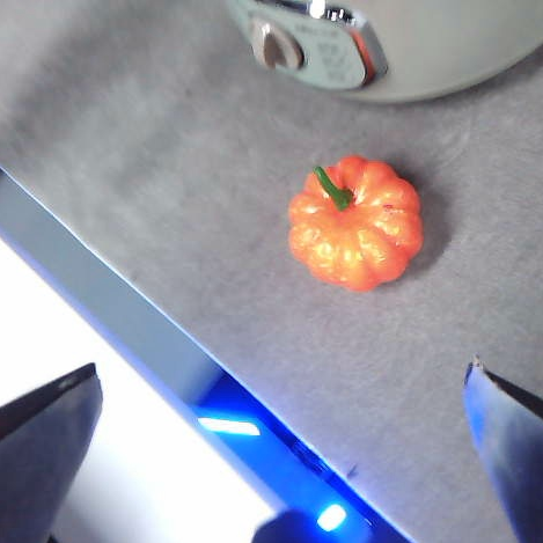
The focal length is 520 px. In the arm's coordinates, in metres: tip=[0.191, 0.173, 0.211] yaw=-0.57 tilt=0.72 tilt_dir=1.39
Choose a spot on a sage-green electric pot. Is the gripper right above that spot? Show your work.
Sage-green electric pot: at (450, 41)
Spot straight below the gripper: (387, 408)
Gap right in the picture ≈ 0.052 m
Gap up in the picture ≈ 0.184 m
Picture right, in the arm's axes = (cos(yaw), sin(yaw)) = (cos(-0.57), sin(-0.57)) = (0.842, -0.540)
Picture up, in the arm's axes = (-sin(yaw), cos(yaw)) = (0.540, 0.842)
Move = gap right · picture right + gap up · picture up = 0.052 · (0.842, -0.540) + 0.184 · (0.540, 0.842) = (0.143, 0.127) m
New position = tip + move = (0.191, 0.173) + (0.143, 0.127) = (0.334, 0.300) m
Distance to move = √(0.143² + 0.127²) = 0.191 m
Lined up (within 0.02 m)? 0.191 ≥ 0.02, so no
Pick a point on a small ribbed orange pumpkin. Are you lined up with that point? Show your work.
Small ribbed orange pumpkin: at (354, 222)
Spot straight below the gripper: (387, 408)
Gap right in the picture ≈ -0.007 m
Gap up in the picture ≈ 0.102 m
Picture right, in the arm's axes = (cos(yaw), sin(yaw)) = (cos(-0.57), sin(-0.57)) = (0.842, -0.540)
Picture up, in the arm's axes = (-sin(yaw), cos(yaw)) = (0.540, 0.842)
Move = gap right · picture right + gap up · picture up = -0.007 · (0.842, -0.540) + 0.102 · (0.540, 0.842) = (0.049, 0.090) m
New position = tip + move = (0.191, 0.173) + (0.049, 0.090) = (0.240, 0.263) m
Distance to move = √(0.049² + 0.090²) = 0.102 m
Lined up (within 0.02 m)? 0.102 ≥ 0.02, so no
